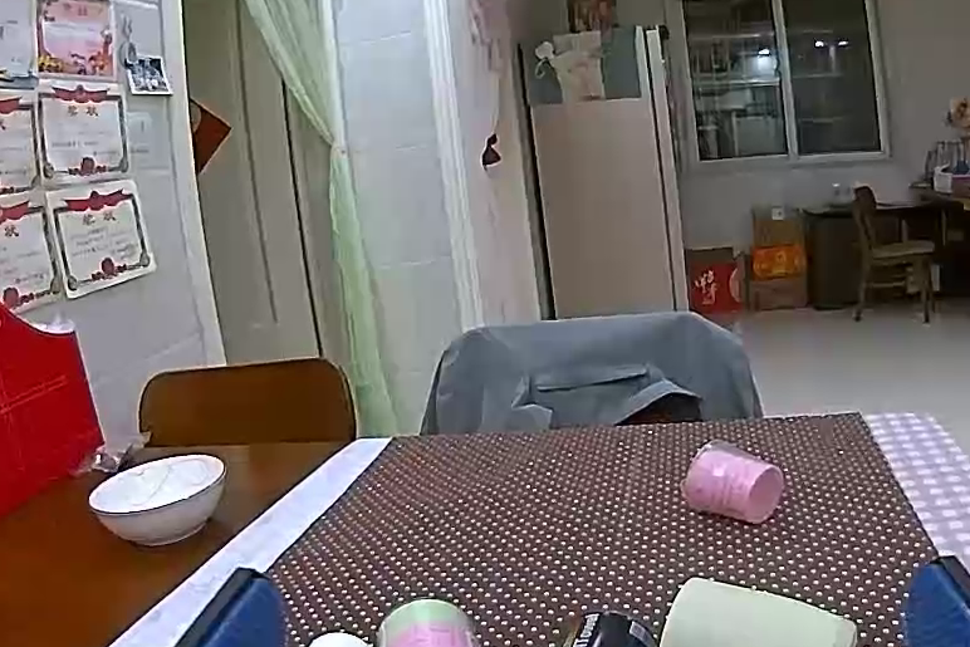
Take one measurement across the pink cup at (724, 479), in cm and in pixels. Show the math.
Real size ≈ 8.6 cm
Edge pixels: (689, 471), (782, 494)
Apparent size = √((782 − 689)² + (494 − 471)²) = 96 px
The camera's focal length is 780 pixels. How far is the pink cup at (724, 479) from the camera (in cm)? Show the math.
Depth = focal length × real size ÷ apparent size = 780 × 8.6 ÷ 96 = 69.9 cm
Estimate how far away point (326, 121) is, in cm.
232.8
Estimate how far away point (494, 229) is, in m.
3.018
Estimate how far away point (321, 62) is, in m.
2.297
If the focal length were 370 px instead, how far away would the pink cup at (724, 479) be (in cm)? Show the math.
Depth = focal length × real size ÷ apparent size = 370 × 8.6 ÷ 96 = 33.1 cm
